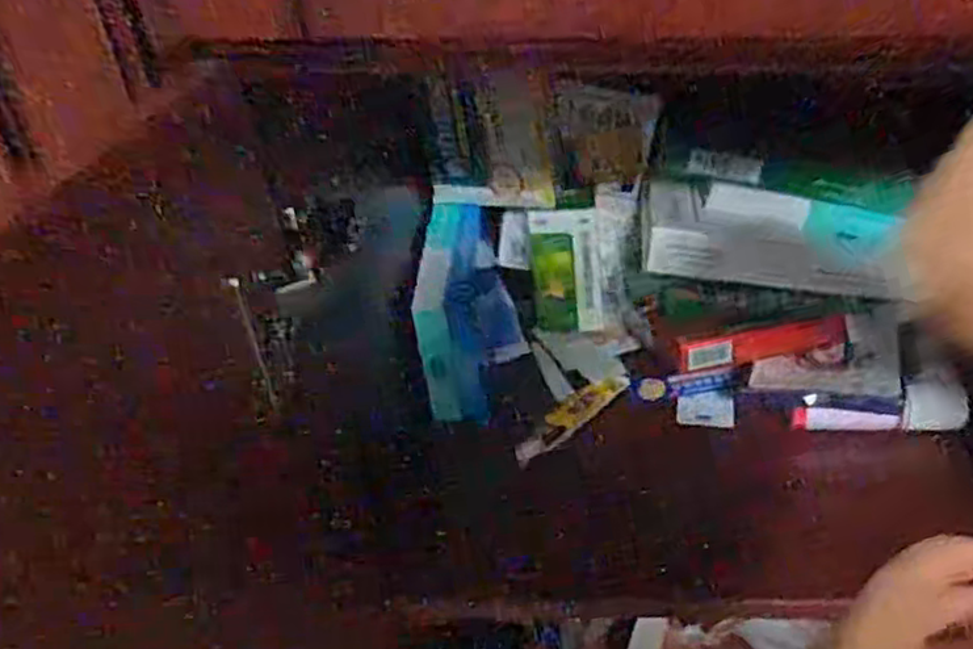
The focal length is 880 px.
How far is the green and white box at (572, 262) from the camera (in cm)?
67.2
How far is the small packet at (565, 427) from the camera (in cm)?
62.0
